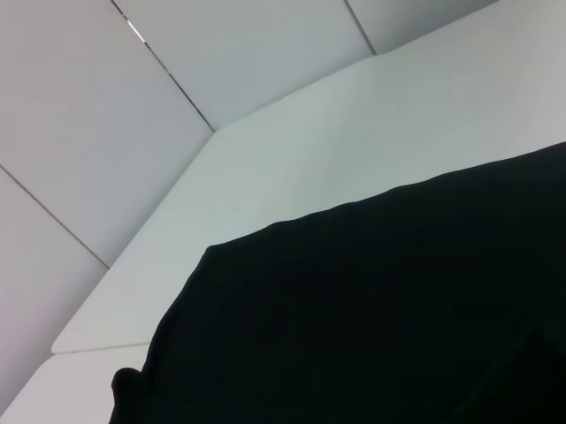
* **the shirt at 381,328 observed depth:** 42.2 cm
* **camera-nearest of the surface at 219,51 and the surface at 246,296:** the surface at 246,296
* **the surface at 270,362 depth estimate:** 47.1 cm
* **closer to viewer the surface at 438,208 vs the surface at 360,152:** the surface at 438,208
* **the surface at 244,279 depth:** 60.8 cm
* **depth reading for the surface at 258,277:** 59.4 cm
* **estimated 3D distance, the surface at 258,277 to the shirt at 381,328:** 20.3 cm
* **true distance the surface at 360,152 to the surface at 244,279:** 21.7 cm
